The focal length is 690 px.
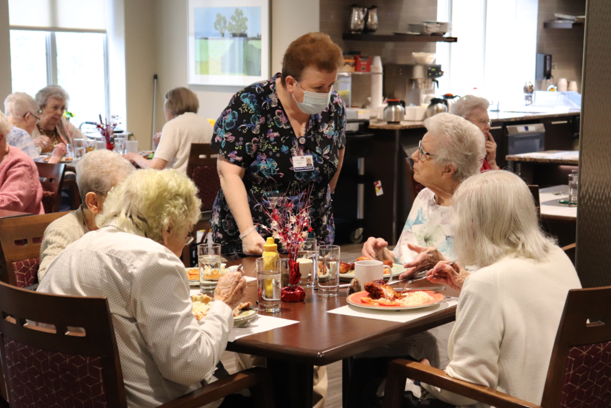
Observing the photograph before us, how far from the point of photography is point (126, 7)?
8.28 metres

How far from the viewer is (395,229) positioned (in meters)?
6.51

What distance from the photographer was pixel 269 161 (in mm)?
2799

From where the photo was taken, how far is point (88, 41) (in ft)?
27.6

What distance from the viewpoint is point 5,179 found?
3.77 m

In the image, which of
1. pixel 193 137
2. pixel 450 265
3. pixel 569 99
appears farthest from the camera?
pixel 569 99

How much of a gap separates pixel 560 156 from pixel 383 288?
124 inches

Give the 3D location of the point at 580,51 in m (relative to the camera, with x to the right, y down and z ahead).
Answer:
(4.37, -2.42, 11.00)

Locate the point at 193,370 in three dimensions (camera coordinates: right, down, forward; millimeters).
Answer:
(-265, 394, 1639)

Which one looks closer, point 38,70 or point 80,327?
point 80,327

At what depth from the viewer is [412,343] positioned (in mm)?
2319

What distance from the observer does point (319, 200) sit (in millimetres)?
2945

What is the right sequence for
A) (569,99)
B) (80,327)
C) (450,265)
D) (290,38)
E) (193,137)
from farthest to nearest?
1. (569,99)
2. (290,38)
3. (193,137)
4. (450,265)
5. (80,327)

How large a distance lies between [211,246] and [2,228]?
830 millimetres

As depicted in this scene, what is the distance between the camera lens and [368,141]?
6276 millimetres

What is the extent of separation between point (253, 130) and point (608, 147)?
1328 millimetres

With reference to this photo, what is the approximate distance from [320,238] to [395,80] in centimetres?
504

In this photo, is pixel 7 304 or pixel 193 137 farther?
pixel 193 137

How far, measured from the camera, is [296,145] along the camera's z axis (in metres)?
2.83

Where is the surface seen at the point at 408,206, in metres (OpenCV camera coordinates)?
(0.97, 0.03, 6.49)

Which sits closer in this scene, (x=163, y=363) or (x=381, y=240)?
(x=163, y=363)

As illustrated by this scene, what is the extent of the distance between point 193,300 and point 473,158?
1.23 metres

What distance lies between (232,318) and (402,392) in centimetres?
51
